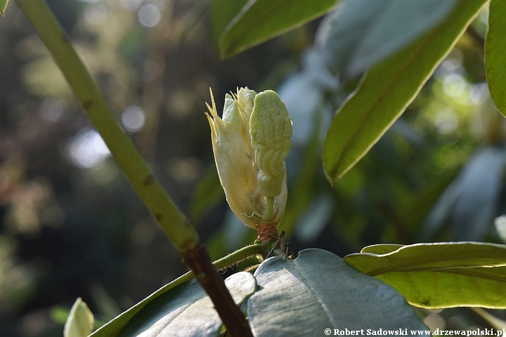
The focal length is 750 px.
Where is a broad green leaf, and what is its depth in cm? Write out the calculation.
Pixel: (323, 298)
Opposite edges: (253, 294), (413, 311)
Span in the image = √((413 - 253)² + (311 - 294)²) = 161 px
Physical span ≈ 4.7 cm
Distance = focal length × physical span / span in the image = 750 × 4.7 / 161 = 21.9 cm
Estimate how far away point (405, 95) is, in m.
0.33
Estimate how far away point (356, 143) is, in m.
0.32
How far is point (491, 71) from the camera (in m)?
0.29
